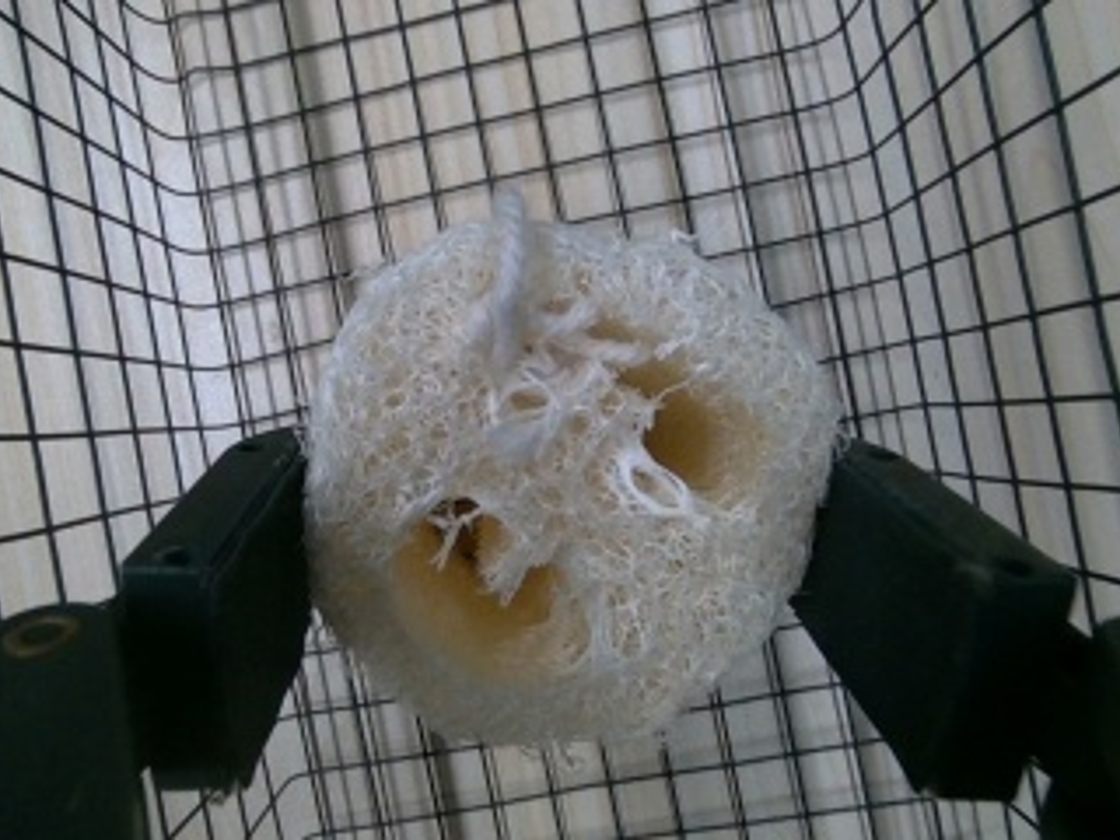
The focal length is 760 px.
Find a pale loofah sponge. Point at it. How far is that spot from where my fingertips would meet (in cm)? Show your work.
Where the fingertips would meet: at (538, 464), depth ≈ 11.2 cm
Pale loofah sponge: at (575, 414), depth ≈ 7.0 cm
Forward = object depth - fingertip depth = 7.0 - 11.2 = -4.2 cm
Right of the fingertips ≈ 0.0 cm
Down from the fingertips ≈ -0.7 cm
Total distance = √(forward² + right² + down²) = √((-4.2)² + 0.0² + (-0.7)²) = 4.3 cm
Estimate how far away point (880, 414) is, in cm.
15.7
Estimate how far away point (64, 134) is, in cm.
17.4
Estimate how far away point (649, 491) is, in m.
0.072
